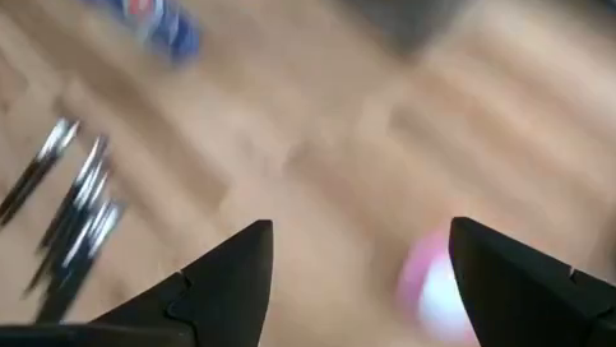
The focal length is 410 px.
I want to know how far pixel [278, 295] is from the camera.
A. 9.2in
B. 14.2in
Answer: B
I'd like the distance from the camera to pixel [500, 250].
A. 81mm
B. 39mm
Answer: A
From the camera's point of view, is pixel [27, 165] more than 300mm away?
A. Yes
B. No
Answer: A
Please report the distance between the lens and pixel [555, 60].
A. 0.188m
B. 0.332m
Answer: B
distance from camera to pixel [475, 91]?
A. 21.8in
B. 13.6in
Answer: B
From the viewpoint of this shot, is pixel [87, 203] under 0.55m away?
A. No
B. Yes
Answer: B
